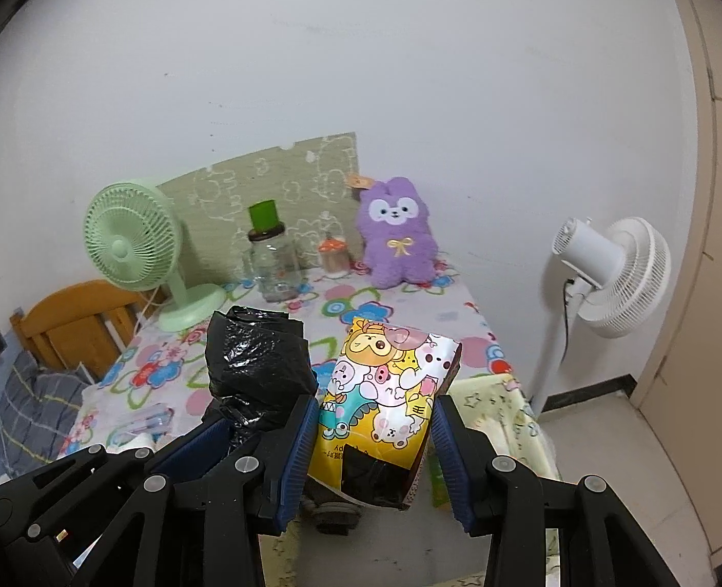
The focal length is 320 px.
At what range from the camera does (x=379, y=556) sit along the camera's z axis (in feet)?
0.601

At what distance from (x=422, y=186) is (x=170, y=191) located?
570 mm

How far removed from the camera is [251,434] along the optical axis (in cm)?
11.9

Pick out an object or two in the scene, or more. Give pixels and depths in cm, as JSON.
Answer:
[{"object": "yellow bin", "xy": [511, 414], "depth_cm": 20.2}, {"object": "cartoon pack", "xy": [385, 399], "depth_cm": 11.3}]

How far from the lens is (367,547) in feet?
0.629

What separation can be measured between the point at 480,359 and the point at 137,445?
456 mm

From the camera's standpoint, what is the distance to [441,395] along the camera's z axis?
4.38 inches

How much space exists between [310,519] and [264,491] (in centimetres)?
20.4

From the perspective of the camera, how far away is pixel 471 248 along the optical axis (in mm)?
701

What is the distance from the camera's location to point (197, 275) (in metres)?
0.718

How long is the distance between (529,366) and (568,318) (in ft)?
1.079

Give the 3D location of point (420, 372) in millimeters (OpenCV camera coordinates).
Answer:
(23, 30, 117)

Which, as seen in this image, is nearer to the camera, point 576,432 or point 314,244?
point 314,244

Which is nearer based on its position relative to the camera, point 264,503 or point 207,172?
point 264,503

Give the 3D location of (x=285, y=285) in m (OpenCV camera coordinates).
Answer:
(-0.141, -0.016, 0.579)

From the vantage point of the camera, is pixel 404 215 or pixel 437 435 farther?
pixel 404 215

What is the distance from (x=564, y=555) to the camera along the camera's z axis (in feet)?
0.152

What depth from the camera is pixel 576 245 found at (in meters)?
0.517
